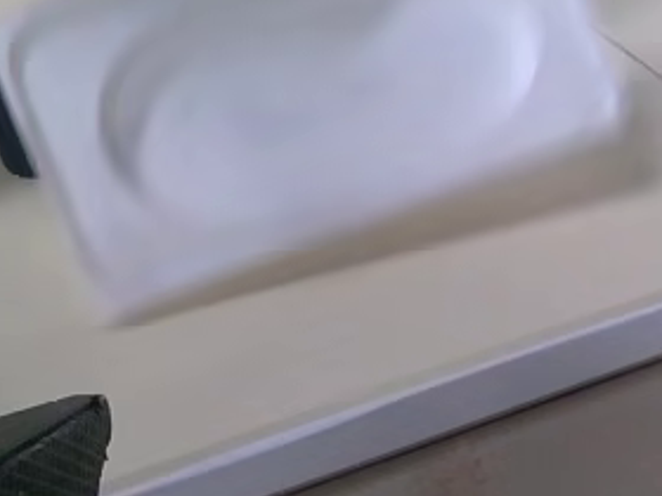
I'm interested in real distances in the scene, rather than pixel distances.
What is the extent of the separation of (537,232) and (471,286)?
0.106 ft

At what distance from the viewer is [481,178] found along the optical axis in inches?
11.77

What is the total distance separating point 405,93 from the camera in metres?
0.292

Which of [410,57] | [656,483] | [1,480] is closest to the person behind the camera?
[1,480]

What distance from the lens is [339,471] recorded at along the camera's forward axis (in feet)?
0.732

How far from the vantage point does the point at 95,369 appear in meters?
0.251

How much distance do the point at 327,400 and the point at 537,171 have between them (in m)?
0.117

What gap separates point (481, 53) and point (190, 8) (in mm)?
89

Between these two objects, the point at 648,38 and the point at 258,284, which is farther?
the point at 648,38

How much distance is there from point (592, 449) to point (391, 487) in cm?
5.1

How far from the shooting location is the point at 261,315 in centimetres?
26.3

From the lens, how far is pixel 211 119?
11.02 inches

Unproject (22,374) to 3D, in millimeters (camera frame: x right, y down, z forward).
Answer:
(-83, 34, 252)

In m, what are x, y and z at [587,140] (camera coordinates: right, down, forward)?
(0.084, -0.035, 0.310)

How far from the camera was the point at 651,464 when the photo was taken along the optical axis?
0.220 meters

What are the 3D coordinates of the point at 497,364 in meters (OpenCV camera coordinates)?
(0.043, 0.030, 0.238)

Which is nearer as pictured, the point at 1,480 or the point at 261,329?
the point at 1,480

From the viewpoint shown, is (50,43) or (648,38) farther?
(648,38)

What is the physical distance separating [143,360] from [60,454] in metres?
0.169

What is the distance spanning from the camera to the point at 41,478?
0.080 m

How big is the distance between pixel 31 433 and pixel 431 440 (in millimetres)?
160

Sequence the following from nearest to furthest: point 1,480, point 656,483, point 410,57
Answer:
point 1,480 → point 656,483 → point 410,57

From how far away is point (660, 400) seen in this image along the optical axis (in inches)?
9.19
